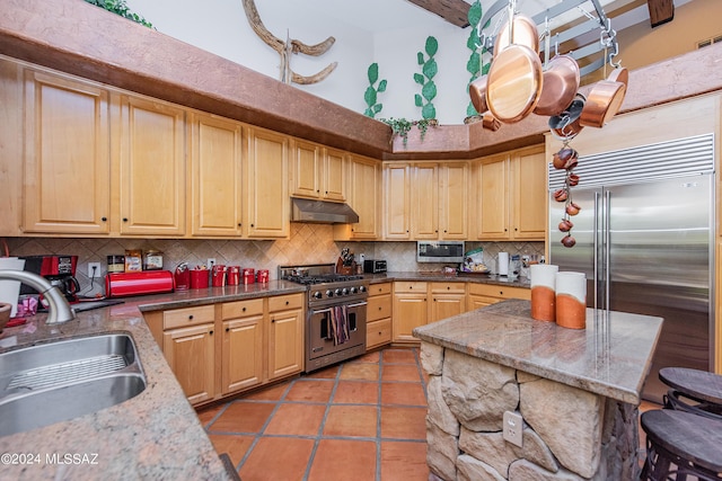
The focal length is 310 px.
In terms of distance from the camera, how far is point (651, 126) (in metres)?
2.46

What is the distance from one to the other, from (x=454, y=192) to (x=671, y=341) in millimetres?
2457

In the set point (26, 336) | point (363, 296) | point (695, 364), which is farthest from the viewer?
point (363, 296)

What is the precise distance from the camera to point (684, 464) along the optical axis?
1.07 m

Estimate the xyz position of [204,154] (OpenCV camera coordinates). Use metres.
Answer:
(-1.32, -0.73, 2.62)

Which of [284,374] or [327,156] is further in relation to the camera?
[327,156]

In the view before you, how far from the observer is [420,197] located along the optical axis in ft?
13.3

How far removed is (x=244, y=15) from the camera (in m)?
3.09

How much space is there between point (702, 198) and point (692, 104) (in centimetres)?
72

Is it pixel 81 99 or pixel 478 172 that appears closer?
pixel 81 99

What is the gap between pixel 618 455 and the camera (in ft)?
4.49

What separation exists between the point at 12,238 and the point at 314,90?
2972 millimetres

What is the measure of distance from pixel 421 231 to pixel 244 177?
2251 mm

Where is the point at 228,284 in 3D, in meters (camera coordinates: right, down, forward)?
(-1.27, 0.42, 2.96)

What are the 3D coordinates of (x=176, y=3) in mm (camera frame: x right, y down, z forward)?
(-1605, -2062, 2689)

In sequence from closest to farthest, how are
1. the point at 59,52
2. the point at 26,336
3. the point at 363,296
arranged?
1. the point at 26,336
2. the point at 59,52
3. the point at 363,296

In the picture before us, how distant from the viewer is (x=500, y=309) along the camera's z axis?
6.61 feet

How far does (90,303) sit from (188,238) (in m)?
0.77

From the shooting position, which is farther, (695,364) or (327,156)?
(327,156)

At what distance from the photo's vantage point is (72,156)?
6.68 ft

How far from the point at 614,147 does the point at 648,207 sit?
1.91 ft

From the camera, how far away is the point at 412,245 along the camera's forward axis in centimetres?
439

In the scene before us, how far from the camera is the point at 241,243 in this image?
3195 mm
